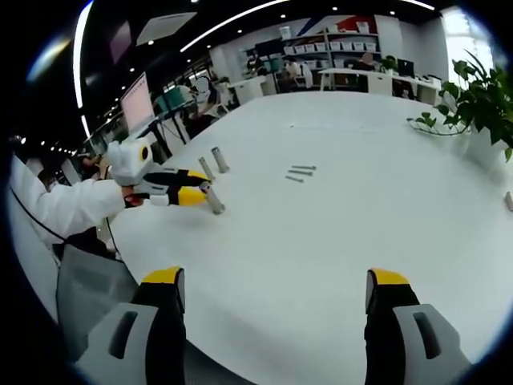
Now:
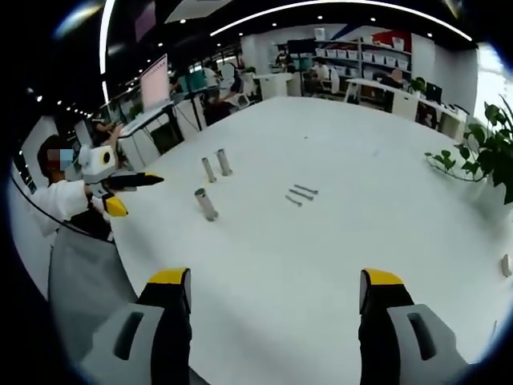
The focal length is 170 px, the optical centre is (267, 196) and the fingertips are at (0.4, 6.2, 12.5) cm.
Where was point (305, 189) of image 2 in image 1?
[303, 168]
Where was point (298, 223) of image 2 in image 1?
[302, 201]
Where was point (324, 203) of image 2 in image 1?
[323, 176]
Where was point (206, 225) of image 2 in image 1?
[213, 220]
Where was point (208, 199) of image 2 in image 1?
[212, 193]
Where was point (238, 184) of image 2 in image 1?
[238, 177]
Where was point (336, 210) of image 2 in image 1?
[336, 180]
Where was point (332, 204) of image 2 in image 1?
[331, 177]
